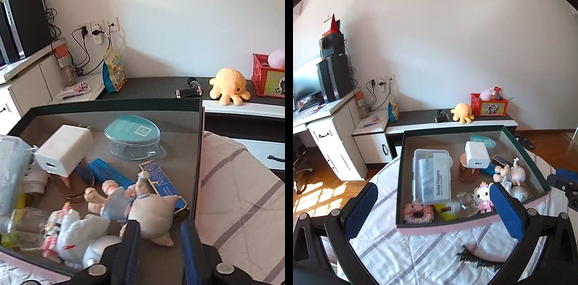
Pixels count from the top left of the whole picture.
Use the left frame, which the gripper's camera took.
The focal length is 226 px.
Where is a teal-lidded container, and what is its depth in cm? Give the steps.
Pixel: (132, 137)
Endpoints: (106, 137), (160, 139)
Span in the image = sqrt((160 - 106)**2 + (139 - 137)**2) = 54 px
Actual span ~ 6.6 cm
Distance from the camera = focal length * actual span / span in the image = 226 * 6.6 / 54 = 27.6 cm
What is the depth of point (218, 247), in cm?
19.3
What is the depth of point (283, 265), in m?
0.17
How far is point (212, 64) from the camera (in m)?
1.12
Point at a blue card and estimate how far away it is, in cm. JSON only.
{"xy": [163, 185], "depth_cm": 23.1}
